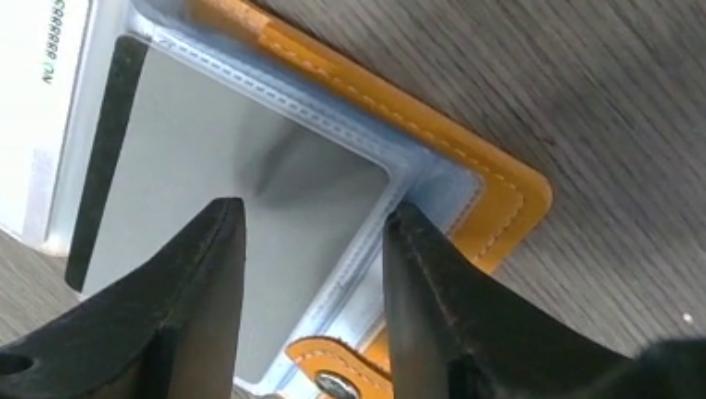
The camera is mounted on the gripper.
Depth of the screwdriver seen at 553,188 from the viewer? not in frame
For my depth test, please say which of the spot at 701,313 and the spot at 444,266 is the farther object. the spot at 701,313
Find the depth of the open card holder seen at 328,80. 5 inches
